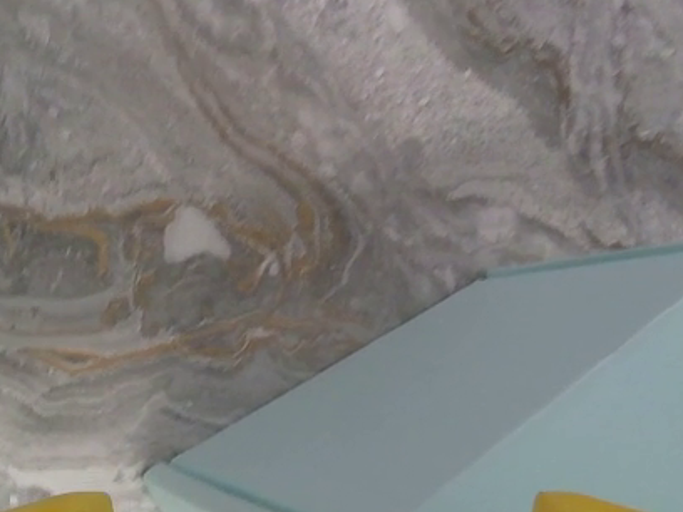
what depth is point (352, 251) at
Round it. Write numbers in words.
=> Twenty-four centimetres.
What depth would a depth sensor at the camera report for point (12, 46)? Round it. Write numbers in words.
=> Eighteen centimetres.
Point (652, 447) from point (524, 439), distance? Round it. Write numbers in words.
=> Two centimetres.
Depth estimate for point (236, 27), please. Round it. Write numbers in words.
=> Twenty-three centimetres.
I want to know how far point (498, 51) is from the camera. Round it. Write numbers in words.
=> Thirty centimetres.
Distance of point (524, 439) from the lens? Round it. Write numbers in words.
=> Twelve centimetres.
